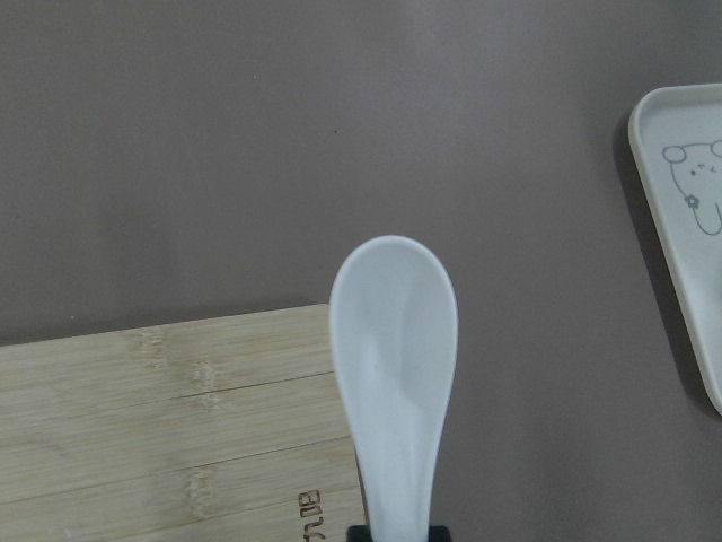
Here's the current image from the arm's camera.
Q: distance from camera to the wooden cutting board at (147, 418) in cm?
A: 23 cm
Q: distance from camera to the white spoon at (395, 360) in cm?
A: 16 cm
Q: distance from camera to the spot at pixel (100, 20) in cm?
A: 28 cm
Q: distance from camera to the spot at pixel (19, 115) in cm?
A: 26 cm
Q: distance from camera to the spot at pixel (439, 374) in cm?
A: 16 cm
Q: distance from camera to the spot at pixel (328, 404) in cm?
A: 25 cm
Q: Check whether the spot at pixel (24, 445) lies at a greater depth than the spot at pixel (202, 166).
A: no
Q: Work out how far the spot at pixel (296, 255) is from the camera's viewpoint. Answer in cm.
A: 27 cm
